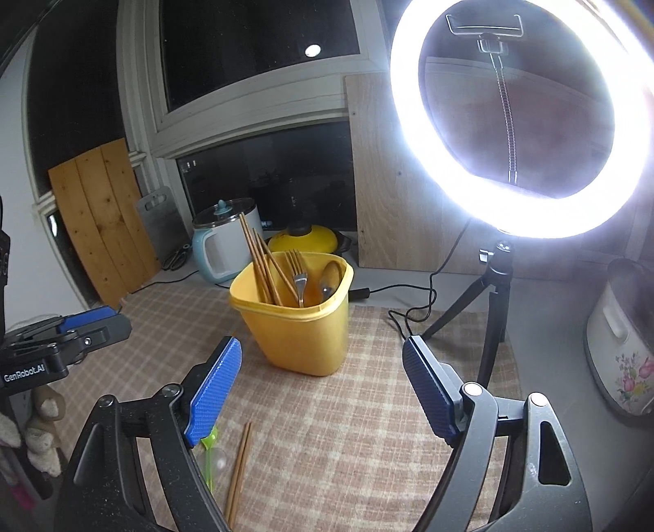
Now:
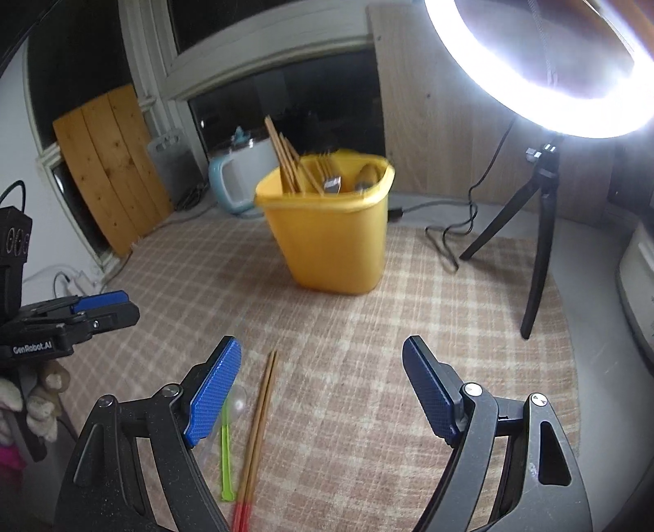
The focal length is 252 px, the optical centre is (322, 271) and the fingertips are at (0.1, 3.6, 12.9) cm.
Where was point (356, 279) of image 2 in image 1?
[320, 364]
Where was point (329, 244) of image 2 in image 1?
[295, 340]
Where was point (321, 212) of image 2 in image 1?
[286, 319]
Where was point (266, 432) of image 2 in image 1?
[242, 487]
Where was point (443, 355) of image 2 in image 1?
[393, 430]
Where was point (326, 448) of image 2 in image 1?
[291, 502]
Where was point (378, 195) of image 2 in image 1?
[336, 303]
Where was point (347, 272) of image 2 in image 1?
[312, 359]
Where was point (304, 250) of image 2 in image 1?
[274, 341]
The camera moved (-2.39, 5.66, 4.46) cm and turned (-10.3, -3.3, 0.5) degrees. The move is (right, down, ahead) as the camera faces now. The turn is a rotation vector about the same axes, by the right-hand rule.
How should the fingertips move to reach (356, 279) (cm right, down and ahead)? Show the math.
In image 1: (320, 364)
Lens distortion: too large to triangulate
Estimated depth ≈ 28.9 cm
Right of the camera = (x − centre x) × depth ÷ focal length = (356 − 322) × 28.9 ÷ 252 = 3.9 cm
Down from the camera = (y − centre y) × depth ÷ focal length = (279 − 271) × 28.9 ÷ 252 = 0.9 cm
From the fingertips = (right, down, depth) − fingertips = (3.9, 0.9, 28.9) − (0.1, 3.6, 12.9) = (3.8, -2.7, 16.0) cm
If I closed now, would that point be between the fingertips? no
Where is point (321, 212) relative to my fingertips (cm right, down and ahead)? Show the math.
In image 1: (286, 319)
Lens distortion: small
Corrected for the turn = (286, 319) rotated by (10.3, 3.3, -0.5) degrees = (301, 273)
Shift in y = 273 − 212 = 61 px
Pixels from centre = 273 − 271 = 2 px
Depth = (focal length × move down − pixels from centre × move ahead) ÷ shift = (252 × 5.66 − 2 × 4.46) ÷ 61 = (1426.32 − 8.92) ÷ 61 = 1417.4 ÷ 61 = 23.2 cm
Right of the camera ≈ -0.2 cm
Down from the camera ≈ -5.6 cm
From the fingertips = (right, down, depth) − fingertips = (-0.2, -5.6, 23.2) − (0.1, 3.6, 12.9) = (-0.3, -9.2, 10.3) cm
If I closed now, would that point be between the fingertips? no
